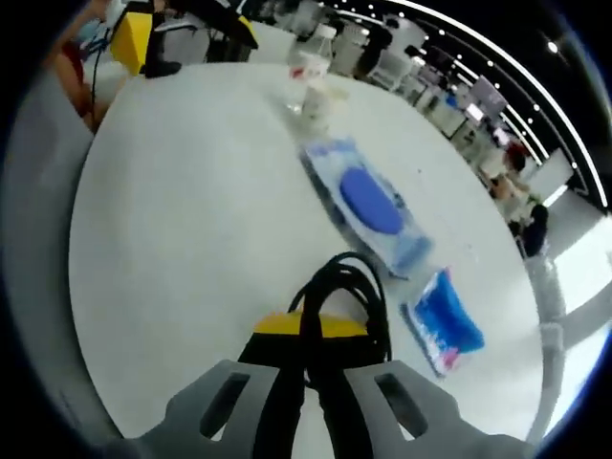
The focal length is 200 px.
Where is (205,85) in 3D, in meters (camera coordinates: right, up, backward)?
(-0.215, 0.287, -0.300)

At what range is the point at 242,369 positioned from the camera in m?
0.05

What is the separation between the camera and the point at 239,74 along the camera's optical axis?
370 mm

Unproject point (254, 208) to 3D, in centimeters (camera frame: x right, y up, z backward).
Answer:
(-5.5, 1.7, -19.7)

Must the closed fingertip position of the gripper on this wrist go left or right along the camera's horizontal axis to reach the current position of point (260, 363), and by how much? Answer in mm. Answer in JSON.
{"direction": "left", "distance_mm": 29}

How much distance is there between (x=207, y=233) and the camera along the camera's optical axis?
0.17 m

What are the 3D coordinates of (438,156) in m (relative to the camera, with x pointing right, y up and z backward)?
(0.398, 0.215, -0.513)

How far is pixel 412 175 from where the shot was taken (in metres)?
0.36

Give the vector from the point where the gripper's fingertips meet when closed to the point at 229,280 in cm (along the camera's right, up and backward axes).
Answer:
(-7.8, 1.0, -2.5)

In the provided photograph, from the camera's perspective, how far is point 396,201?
27.7 centimetres

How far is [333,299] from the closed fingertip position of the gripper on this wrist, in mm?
50

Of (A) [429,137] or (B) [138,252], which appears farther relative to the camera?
(A) [429,137]

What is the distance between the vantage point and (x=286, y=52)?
1.38 m

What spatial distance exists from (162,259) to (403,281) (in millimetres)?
250

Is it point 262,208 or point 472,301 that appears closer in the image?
point 262,208

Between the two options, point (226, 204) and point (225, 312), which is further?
point (226, 204)

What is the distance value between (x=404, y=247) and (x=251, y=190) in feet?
0.62

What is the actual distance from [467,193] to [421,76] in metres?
3.11

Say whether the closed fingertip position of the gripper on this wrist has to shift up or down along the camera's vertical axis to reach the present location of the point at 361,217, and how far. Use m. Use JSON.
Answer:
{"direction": "up", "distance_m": 0.065}

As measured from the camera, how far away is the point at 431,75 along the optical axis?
2059 mm

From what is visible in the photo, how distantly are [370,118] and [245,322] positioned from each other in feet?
1.66

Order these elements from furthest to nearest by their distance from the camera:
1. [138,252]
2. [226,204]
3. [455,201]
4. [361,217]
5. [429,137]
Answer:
[429,137], [455,201], [361,217], [226,204], [138,252]

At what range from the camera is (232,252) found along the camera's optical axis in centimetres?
16.7

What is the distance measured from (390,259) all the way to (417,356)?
4.71 inches

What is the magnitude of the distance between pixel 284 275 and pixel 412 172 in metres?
0.34

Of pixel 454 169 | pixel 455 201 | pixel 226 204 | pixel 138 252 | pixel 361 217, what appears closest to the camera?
pixel 138 252

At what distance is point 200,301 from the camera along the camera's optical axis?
0.14 meters
